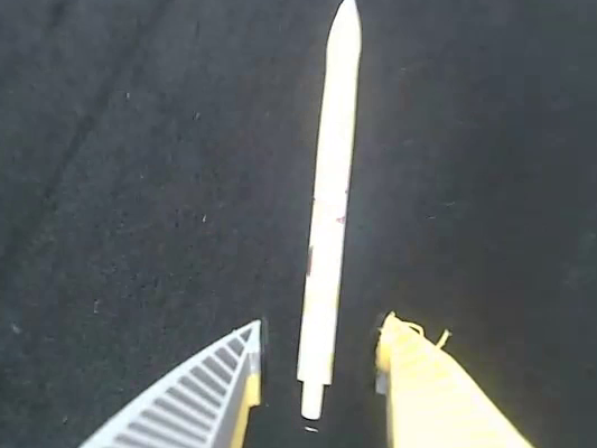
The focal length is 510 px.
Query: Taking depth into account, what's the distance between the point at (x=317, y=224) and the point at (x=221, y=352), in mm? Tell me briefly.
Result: 64 mm or so.
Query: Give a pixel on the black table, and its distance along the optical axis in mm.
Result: (x=85, y=117), 153 mm
